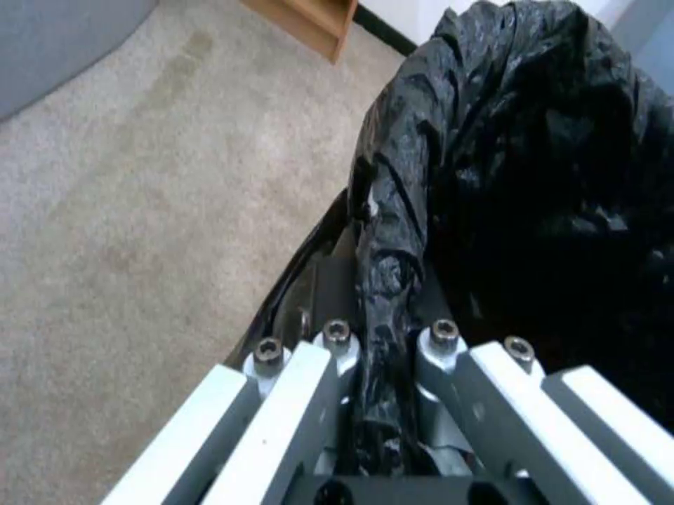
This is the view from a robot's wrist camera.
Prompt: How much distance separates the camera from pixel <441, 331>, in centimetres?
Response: The distance between the lens and pixel <441, 331> is 8.6 cm.

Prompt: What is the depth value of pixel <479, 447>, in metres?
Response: The estimated depth of pixel <479, 447> from the camera is 0.076 m.

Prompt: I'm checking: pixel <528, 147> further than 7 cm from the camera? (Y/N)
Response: Y

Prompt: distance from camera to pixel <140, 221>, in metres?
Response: From the viewpoint of this photo, pixel <140, 221> is 0.463 m away.

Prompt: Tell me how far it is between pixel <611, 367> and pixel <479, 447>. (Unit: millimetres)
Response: The actual distance between pixel <611, 367> and pixel <479, 447> is close to 192 mm.

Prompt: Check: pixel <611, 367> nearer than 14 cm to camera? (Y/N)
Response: N

